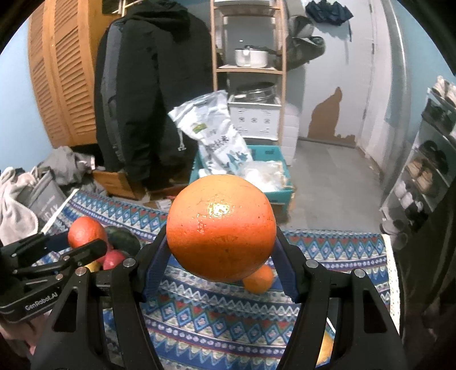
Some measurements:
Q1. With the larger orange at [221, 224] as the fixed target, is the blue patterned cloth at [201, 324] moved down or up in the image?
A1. Up

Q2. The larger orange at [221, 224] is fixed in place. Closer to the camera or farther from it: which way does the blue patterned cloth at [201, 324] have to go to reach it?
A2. Closer

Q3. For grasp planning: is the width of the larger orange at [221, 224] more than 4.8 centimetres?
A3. Yes

